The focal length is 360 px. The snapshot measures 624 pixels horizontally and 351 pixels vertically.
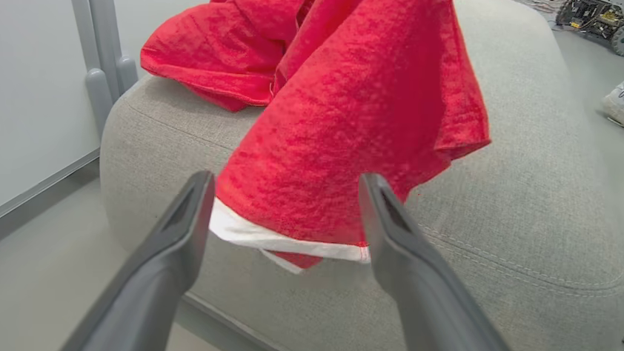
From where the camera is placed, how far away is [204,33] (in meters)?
0.334

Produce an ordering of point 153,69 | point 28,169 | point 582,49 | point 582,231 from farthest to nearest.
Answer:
point 582,49 > point 28,169 > point 153,69 > point 582,231

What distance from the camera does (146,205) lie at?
1.249ft

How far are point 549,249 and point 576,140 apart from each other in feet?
0.577

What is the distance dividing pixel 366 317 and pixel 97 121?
1.988ft

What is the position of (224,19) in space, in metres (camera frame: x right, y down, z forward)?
(-0.081, -0.147, 0.325)

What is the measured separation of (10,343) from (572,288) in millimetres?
646

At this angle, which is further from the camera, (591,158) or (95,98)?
(95,98)

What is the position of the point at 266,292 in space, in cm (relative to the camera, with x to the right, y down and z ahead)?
(-4.5, 11.5, 36.1)

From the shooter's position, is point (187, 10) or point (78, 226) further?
point (78, 226)

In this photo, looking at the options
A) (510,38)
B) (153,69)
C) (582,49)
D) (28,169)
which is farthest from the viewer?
(582,49)

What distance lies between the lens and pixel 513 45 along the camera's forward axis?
1.992 feet

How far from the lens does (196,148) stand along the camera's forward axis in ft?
1.133

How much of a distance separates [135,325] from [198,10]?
1.117ft

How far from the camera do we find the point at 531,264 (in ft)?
0.952

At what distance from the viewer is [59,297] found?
1.689ft

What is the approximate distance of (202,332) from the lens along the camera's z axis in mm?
522

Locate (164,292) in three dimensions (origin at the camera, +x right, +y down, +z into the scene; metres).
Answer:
(-0.030, 0.024, 0.071)

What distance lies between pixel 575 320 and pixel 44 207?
784mm

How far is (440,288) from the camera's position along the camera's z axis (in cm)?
7.6

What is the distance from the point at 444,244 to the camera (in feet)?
0.976

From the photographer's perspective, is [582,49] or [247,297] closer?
[247,297]

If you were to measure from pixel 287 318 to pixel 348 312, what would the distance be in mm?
75
